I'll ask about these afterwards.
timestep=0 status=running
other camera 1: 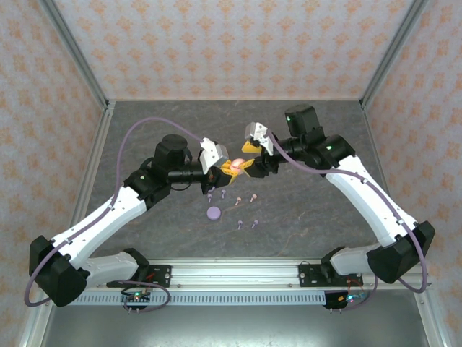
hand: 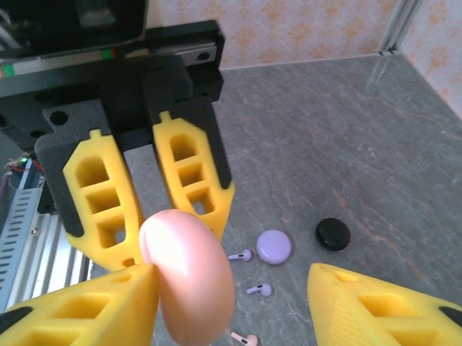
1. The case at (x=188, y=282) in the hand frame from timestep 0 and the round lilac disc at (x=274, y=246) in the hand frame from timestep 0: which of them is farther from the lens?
The round lilac disc is further away.
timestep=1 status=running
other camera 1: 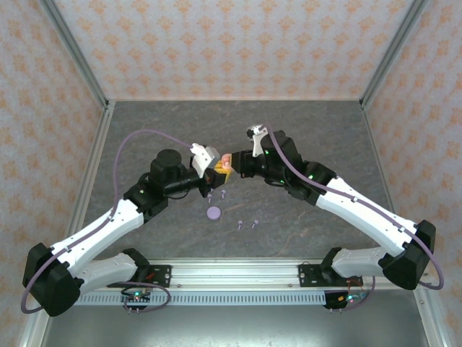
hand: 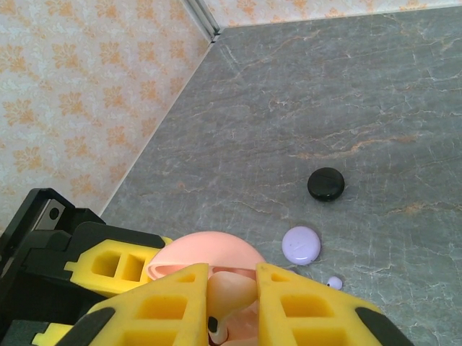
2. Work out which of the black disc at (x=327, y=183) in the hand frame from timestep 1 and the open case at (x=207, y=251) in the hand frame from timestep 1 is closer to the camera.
It's the open case.
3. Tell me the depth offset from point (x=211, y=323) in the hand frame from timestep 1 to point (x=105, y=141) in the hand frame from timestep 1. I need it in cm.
It's 59 cm farther away.
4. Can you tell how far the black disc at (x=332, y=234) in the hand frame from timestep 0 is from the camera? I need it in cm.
The depth is 40 cm.
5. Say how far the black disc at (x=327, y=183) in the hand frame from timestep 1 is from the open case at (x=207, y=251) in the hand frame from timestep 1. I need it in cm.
Close to 31 cm.
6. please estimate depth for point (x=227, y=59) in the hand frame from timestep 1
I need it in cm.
67 cm.
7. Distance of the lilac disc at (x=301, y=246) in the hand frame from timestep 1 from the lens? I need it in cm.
Looks like 36 cm.
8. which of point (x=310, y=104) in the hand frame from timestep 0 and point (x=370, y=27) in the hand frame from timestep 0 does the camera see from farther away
Point (x=370, y=27) in the hand frame from timestep 0, I'd say.
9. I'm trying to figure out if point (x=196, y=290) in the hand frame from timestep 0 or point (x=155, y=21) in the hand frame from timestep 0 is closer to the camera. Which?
Point (x=196, y=290) in the hand frame from timestep 0 is closer.
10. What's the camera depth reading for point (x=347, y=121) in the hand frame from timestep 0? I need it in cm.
I'd say 57 cm.
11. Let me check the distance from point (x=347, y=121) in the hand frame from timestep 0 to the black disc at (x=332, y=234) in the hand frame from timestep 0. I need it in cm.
Best guess: 26 cm.
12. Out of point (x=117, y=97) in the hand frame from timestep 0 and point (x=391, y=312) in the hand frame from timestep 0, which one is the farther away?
I'd go with point (x=117, y=97) in the hand frame from timestep 0.
